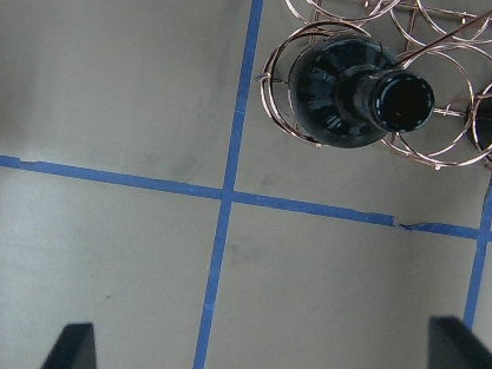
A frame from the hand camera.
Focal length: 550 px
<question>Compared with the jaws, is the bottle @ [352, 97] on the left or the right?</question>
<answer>right</answer>
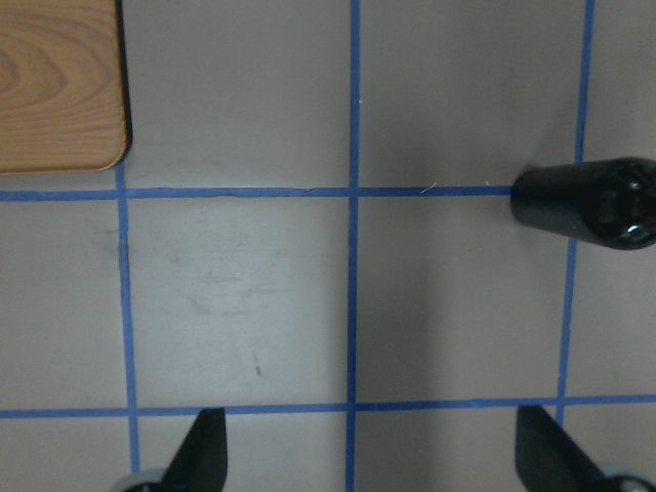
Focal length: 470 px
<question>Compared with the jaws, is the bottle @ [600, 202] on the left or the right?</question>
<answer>right</answer>
